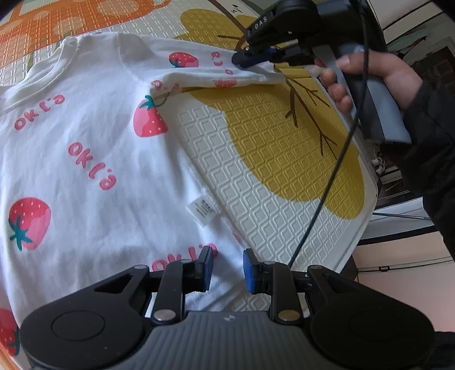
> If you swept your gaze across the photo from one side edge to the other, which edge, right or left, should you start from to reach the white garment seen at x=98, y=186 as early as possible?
left
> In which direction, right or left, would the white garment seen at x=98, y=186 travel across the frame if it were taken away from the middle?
left
